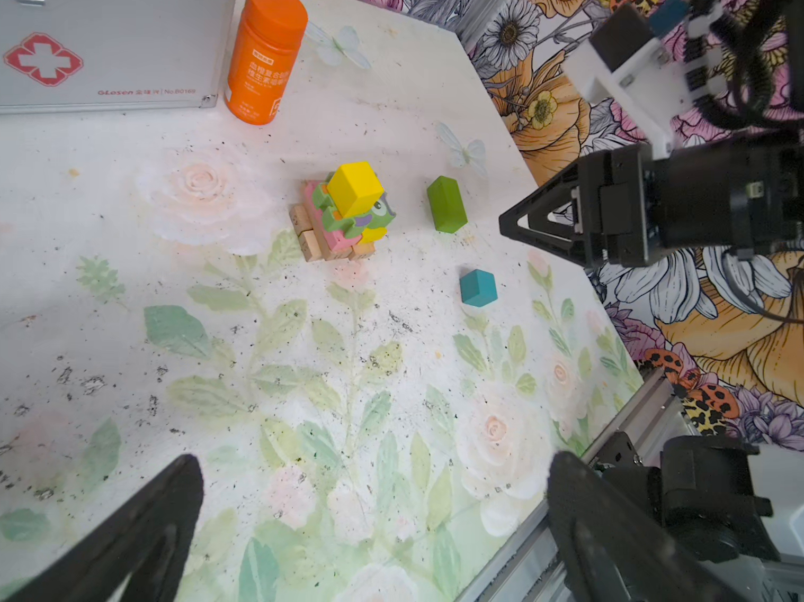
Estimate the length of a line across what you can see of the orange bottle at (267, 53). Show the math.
Physical size ≈ 5.2 cm
Edge pixels: (234, 45), (294, 61)
Size in the image = sqrt((294 - 234)^2 + (61 - 45)^2) = 62 px
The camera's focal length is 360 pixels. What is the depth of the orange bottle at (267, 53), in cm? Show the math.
Depth = focal length * physical size / size in the image = 360 * 5.2 / 62 = 30.2 cm
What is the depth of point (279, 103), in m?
0.405
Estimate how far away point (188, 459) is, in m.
0.091
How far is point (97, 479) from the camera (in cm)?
21.1
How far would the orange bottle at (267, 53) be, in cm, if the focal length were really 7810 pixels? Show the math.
Depth = focal length * physical size / size in the image = 7810 * 5.2 / 62 = 655.0 cm
